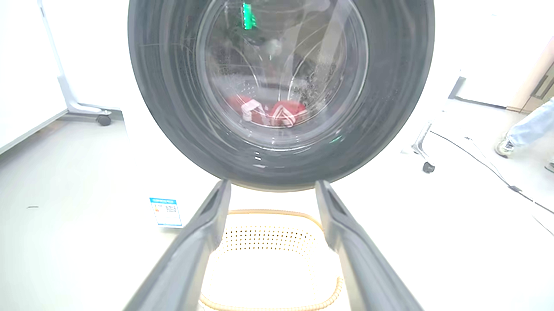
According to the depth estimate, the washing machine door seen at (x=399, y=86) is 341 mm from the camera.
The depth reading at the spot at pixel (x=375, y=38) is 329 mm.
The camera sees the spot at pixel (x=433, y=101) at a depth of 1022 mm.
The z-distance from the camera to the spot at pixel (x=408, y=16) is 285 mm.
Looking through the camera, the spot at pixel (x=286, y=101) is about 487 mm away.
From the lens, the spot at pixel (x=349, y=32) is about 348 mm away.
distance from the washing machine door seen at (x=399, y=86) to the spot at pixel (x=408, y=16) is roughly 98 mm
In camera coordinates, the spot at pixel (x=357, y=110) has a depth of 393 mm.
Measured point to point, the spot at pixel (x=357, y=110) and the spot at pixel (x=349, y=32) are 133 mm apart.
